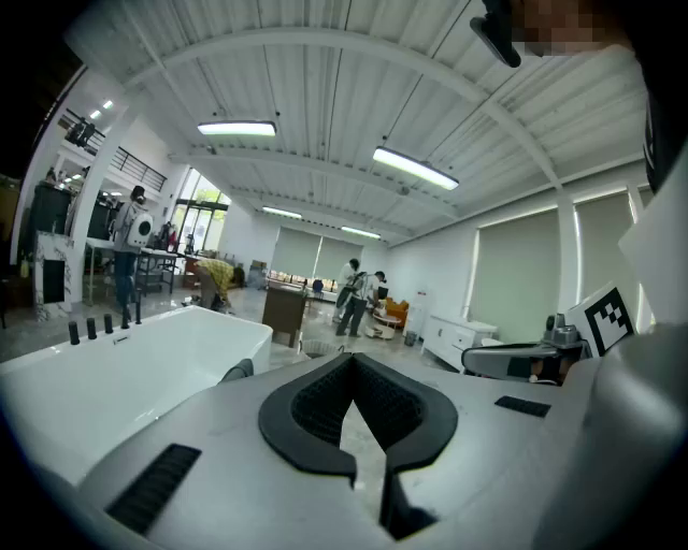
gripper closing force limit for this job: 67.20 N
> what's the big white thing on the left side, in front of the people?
a bathtub
> Which of these is closer to the viewer: the point @ (235, 372) or pixel (213, 326)?
point @ (235, 372)
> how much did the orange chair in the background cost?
i can't tell the chair's price from the photo.
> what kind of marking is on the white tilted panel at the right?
it has a black and white square marker pattern, like a fiducial tag.
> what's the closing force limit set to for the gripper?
the gripper's closing force limit is 67.20 N.
